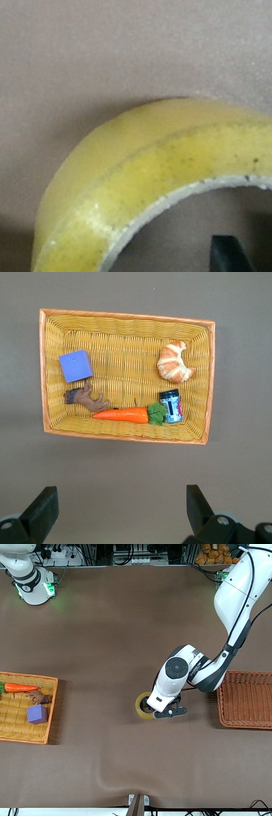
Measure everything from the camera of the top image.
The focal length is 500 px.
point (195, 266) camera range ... 186 mm
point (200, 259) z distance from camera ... 186 mm
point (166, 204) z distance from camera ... 133 mm
